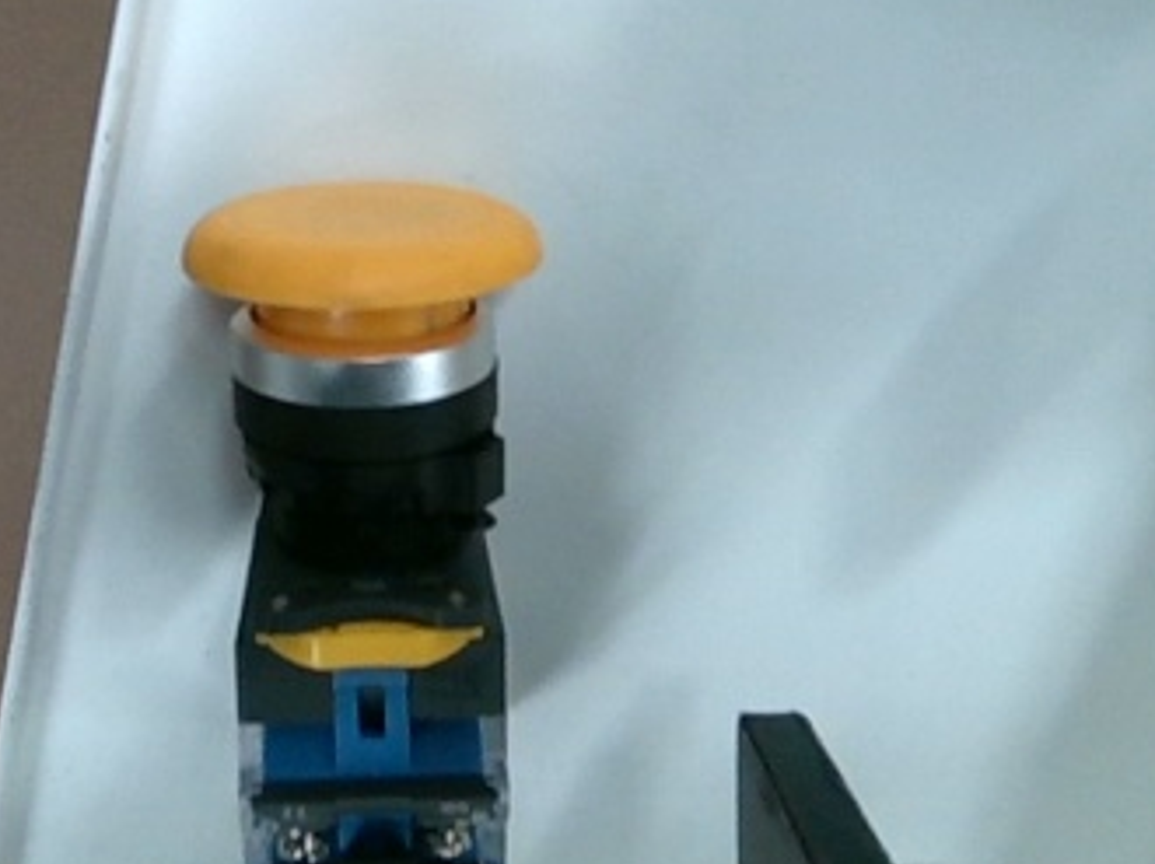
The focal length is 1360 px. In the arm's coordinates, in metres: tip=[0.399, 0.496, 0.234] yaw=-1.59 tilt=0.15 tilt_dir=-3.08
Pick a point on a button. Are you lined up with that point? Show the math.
Button: pixel (355, 526)
Where the gripper would land: (339, 739)
Error right in the image ≈ 0.001 m
Error up in the image ≈ 0.027 m
Image right, in the arm's axes = (cos(yaw), sin(yaw)) = (cos(-1.59), sin(-1.59)) = (-0.019, -1.000)
Image up, in the arm's axes = (-sin(yaw), cos(yaw)) = (1.000, -0.019)
Move = error right × image right + error up × image up = 0.001 × (-0.019, -1.000) + 0.027 × (1.000, -0.019) = (0.027, -0.002) m
Goal = tip + move = (0.399, 0.496) + (0.027, -0.002) = (0.426, 0.494) m
Distance to move = √(0.027² + (-0.002)²) = 0.027 m
Lined up (within 0.02 m)? 0.027 ≥ 0.02, so no
